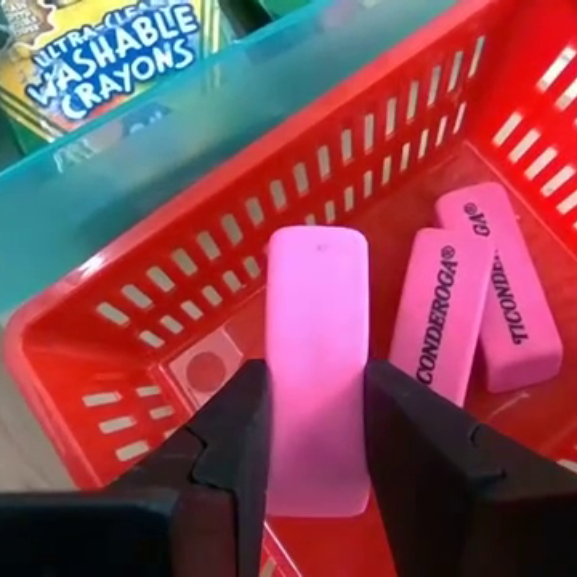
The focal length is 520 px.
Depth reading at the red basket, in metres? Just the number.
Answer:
0.137
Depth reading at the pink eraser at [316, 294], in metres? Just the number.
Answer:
0.106
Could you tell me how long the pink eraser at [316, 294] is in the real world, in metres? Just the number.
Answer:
0.057
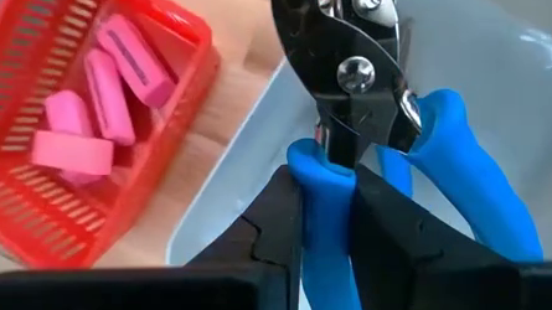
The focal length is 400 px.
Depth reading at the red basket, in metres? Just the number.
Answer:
0.229
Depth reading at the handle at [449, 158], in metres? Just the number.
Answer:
0.096
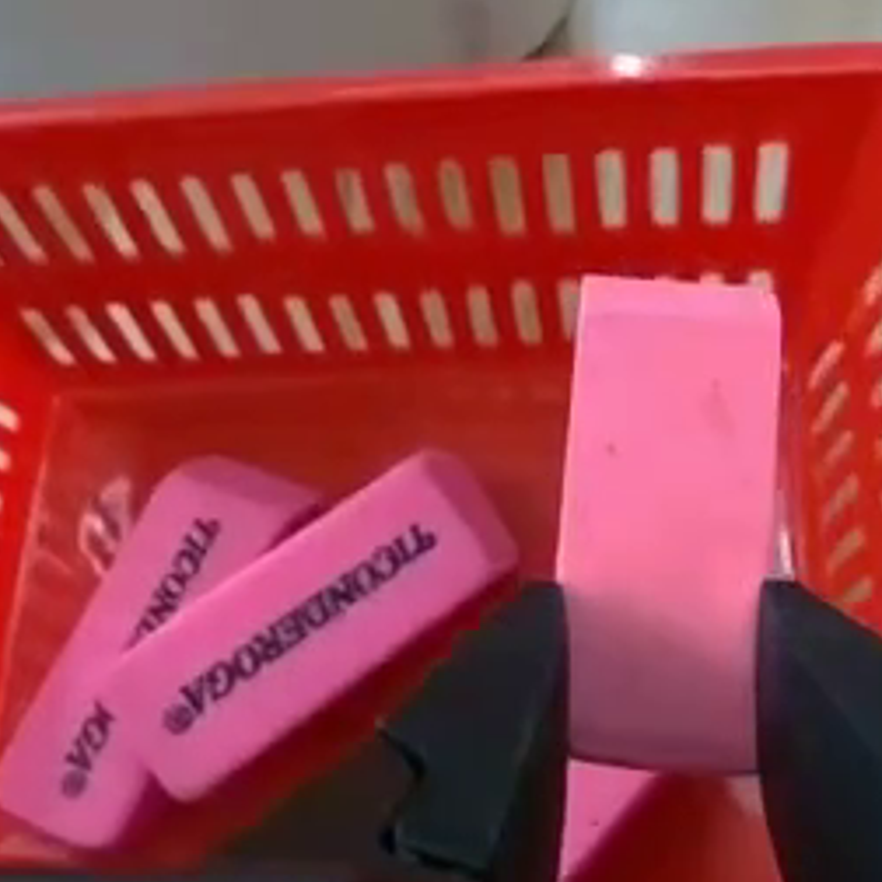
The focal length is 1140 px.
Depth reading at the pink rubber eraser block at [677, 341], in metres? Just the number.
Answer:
0.112
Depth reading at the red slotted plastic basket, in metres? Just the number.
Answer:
0.168
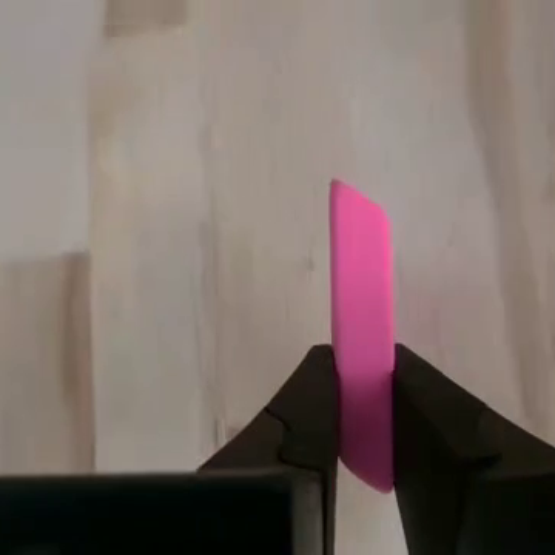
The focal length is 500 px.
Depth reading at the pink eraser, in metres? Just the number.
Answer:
0.091
